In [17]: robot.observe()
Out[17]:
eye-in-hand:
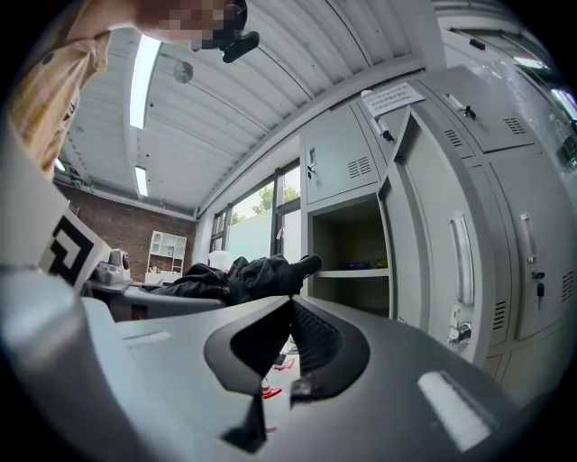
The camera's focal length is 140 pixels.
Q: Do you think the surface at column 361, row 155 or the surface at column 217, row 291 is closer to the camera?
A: The surface at column 217, row 291
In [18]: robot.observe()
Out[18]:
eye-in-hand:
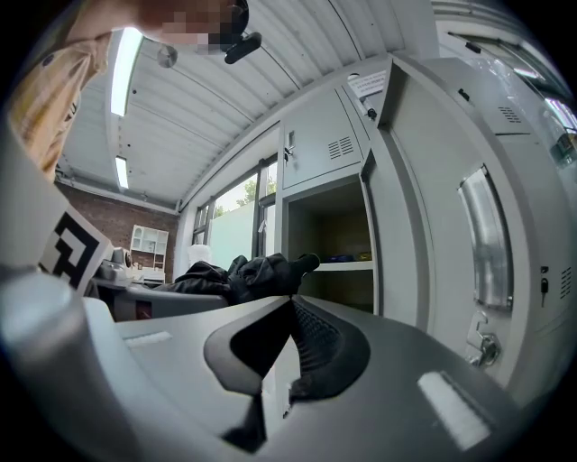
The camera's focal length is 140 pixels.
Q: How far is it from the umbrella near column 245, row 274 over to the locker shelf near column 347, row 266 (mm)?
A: About 236 mm
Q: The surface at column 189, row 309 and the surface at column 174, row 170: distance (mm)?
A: About 3157 mm
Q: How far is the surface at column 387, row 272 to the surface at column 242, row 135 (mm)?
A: About 2002 mm
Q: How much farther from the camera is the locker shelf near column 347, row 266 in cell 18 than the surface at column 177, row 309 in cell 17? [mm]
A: 222 mm
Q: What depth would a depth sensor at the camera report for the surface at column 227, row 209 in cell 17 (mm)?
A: About 2865 mm
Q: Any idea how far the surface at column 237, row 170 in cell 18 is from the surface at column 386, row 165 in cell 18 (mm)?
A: About 2159 mm
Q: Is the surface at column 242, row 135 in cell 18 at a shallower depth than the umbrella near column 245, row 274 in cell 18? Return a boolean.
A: False
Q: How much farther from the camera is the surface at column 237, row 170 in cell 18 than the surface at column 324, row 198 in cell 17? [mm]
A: 1483 mm
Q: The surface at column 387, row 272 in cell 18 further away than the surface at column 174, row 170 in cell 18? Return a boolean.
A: False
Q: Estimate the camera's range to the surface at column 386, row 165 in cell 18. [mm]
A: About 158 mm
